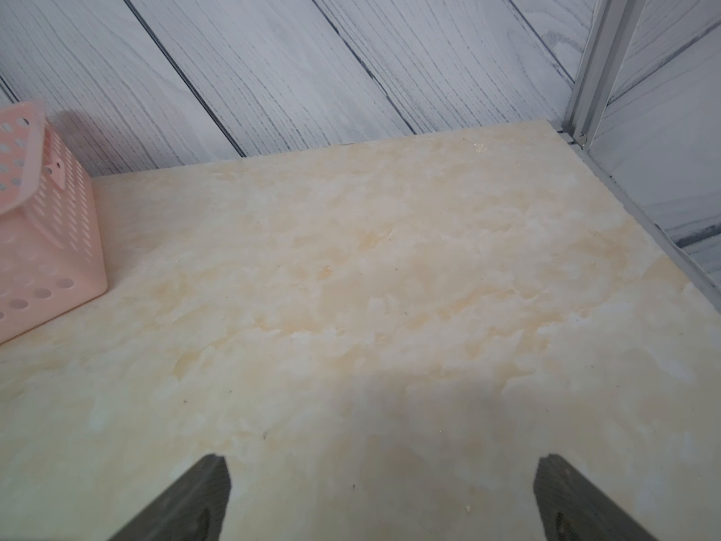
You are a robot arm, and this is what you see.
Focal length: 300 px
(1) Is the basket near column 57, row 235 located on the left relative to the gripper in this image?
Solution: Yes
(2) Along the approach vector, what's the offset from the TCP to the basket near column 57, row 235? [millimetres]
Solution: About 145mm, forward only.
